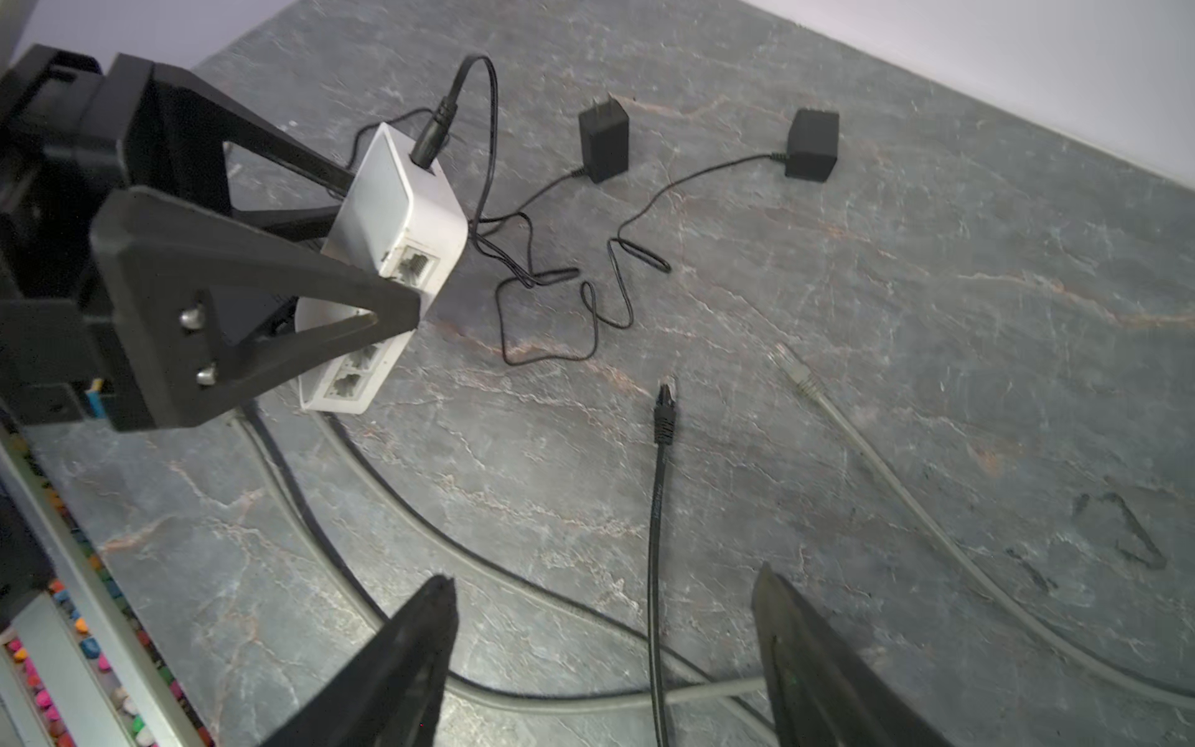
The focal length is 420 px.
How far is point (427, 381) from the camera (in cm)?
30.3
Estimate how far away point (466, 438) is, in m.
0.286
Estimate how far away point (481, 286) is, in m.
0.331
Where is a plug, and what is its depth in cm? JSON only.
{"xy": [604, 120], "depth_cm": 32.6}
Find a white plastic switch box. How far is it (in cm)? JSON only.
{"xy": [400, 229], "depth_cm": 14.4}
